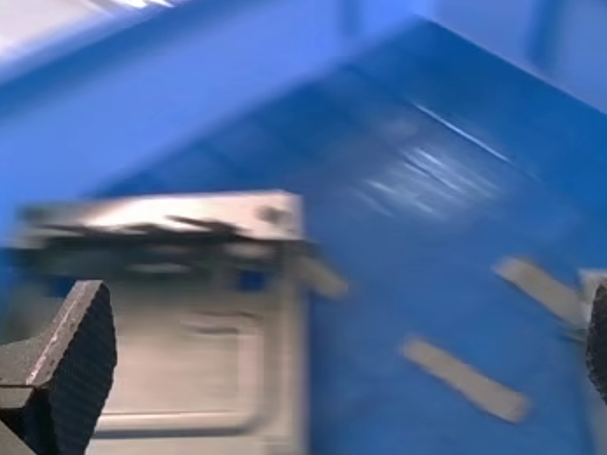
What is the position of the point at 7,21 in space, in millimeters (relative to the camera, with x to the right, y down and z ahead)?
(-186, -129, 488)

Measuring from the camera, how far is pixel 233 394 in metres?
0.277

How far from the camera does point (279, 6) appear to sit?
373 millimetres

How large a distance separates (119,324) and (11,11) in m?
0.289

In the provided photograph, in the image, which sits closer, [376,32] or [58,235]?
[58,235]

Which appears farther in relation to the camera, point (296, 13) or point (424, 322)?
point (296, 13)

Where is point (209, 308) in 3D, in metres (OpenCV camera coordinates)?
(-0.038, 0.033, 0.304)

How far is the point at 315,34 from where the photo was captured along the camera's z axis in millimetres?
397

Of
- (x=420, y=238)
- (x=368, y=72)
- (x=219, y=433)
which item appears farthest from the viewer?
(x=368, y=72)

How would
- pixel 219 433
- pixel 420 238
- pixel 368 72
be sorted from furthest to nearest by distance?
pixel 368 72, pixel 420 238, pixel 219 433

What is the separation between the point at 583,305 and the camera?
0.994ft

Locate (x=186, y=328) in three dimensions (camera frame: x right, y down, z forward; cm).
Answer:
(-4.6, 4.0, 29.8)

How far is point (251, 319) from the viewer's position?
0.299 m

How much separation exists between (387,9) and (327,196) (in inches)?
5.16

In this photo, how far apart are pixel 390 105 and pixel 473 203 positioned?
77 millimetres

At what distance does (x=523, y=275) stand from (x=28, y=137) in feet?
0.700

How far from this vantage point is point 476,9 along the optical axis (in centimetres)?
41.2

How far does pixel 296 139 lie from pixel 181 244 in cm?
9.6

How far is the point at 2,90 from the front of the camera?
0.994 feet

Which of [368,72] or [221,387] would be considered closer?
[221,387]

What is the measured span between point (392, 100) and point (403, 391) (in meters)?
0.170

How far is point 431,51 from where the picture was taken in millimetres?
420

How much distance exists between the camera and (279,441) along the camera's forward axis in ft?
0.863
